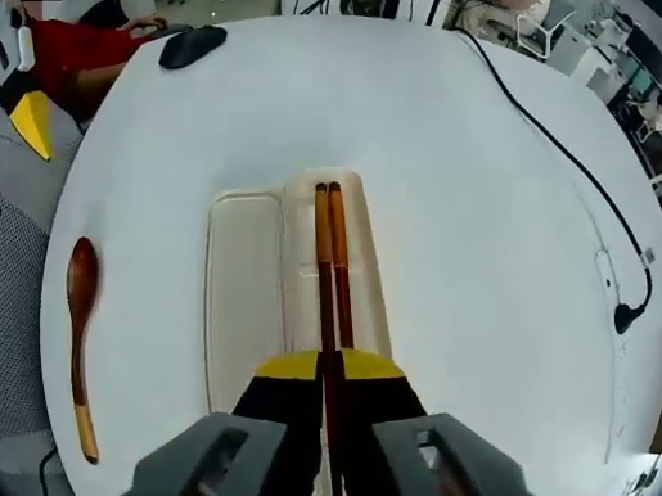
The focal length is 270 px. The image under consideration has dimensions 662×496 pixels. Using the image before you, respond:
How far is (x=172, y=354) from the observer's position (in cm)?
14.3

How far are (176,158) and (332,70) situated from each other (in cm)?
19.0

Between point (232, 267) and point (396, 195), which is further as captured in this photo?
point (396, 195)

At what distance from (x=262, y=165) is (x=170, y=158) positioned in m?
0.086

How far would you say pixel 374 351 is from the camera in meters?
0.147

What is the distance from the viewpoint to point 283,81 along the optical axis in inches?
9.42

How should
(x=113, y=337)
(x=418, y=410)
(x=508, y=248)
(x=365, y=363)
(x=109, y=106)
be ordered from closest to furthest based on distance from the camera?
(x=418, y=410) < (x=365, y=363) < (x=113, y=337) < (x=508, y=248) < (x=109, y=106)

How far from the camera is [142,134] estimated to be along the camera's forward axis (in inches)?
8.00

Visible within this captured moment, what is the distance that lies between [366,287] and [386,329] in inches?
1.10

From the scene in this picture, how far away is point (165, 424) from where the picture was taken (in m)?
0.124

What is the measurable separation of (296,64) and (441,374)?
12.79 inches

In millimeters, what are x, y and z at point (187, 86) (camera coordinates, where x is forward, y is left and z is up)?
(232, 160, 178)

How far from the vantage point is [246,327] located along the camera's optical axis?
0.507ft

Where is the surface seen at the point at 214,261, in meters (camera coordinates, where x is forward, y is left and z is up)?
(0.167, 0.077, -0.010)

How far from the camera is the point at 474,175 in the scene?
21.5 cm

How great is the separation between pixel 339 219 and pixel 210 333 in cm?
11.1

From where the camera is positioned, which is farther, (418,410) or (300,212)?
(300,212)

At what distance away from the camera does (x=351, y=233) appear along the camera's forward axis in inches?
6.80

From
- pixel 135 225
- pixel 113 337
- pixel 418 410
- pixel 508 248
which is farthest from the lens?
pixel 508 248

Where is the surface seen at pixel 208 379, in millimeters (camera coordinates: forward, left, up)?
(140, 74, -82)

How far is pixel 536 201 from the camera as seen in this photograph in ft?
0.705

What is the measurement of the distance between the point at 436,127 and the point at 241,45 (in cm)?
26.8

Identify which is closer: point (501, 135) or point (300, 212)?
point (300, 212)
